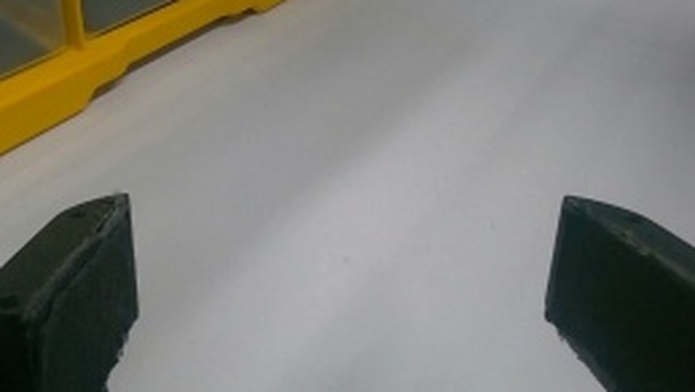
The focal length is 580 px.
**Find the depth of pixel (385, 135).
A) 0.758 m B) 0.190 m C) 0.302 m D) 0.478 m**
C)

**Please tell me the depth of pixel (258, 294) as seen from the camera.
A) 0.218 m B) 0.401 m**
A)

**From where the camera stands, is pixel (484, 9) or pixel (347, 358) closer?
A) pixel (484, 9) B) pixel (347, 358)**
B)

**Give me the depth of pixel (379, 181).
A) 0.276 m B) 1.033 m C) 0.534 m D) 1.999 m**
A)

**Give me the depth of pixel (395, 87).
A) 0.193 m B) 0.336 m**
B)

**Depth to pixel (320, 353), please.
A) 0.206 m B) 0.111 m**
A)

